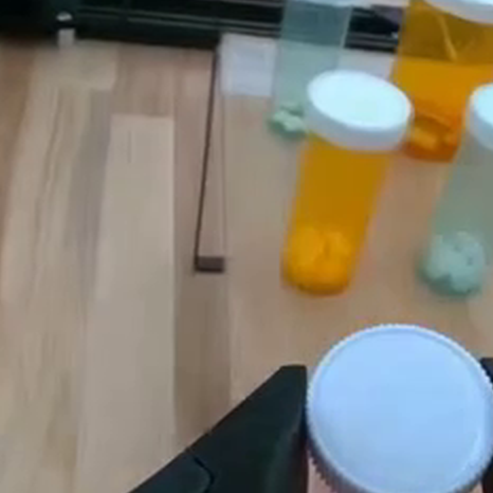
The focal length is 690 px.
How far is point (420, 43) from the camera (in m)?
0.245
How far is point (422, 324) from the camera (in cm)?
20.8
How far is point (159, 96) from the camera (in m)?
0.526
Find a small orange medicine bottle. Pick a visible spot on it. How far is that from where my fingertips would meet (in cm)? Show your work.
Where the fingertips would meet: pixel (388, 393), depth ≈ 10.9 cm
Small orange medicine bottle: pixel (358, 115), depth ≈ 17.1 cm
Forward = object depth − fingertip depth = 17.1 − 10.9 = 6.2 cm
Right of the fingertips ≈ -0.2 cm
Down from the fingertips ≈ -5.9 cm
Straight-line distance = √(forward² + right² + down²) = √(6.2² + (-0.2)² + (-5.9)²) = 8.6 cm
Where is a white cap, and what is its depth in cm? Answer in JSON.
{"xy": [405, 417], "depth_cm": 9.3}
